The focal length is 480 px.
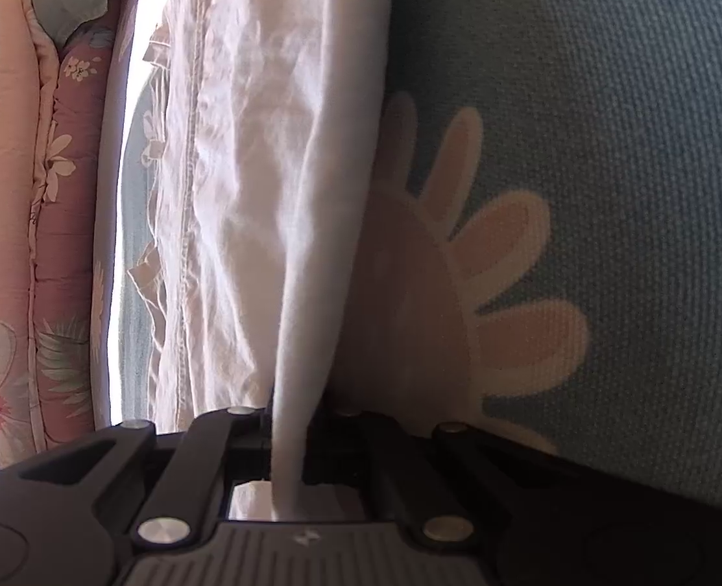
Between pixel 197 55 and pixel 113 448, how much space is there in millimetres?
216

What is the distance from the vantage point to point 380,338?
12.2cm

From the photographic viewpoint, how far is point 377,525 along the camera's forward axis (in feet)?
0.215

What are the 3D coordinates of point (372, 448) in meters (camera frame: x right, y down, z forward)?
(0.003, 0.031, 0.094)

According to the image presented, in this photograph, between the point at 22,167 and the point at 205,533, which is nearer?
the point at 205,533

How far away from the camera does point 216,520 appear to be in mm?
64

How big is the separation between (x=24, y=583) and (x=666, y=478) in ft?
0.318

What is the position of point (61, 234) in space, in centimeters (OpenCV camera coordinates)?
(-47.9, -9.2, 67.5)

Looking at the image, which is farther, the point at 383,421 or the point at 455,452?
the point at 383,421

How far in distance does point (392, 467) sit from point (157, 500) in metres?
0.041

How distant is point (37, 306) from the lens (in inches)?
26.38

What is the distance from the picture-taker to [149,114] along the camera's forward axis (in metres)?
0.332

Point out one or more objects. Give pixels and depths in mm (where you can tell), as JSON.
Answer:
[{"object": "white garment", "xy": [260, 129]}, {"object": "teal bedsheet", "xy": [635, 162]}, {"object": "folded quilt", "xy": [19, 225], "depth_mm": 658}]

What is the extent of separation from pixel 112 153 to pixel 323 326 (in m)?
0.565

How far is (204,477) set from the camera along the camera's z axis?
0.247ft

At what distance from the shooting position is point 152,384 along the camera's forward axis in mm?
297

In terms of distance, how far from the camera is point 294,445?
10.2 cm
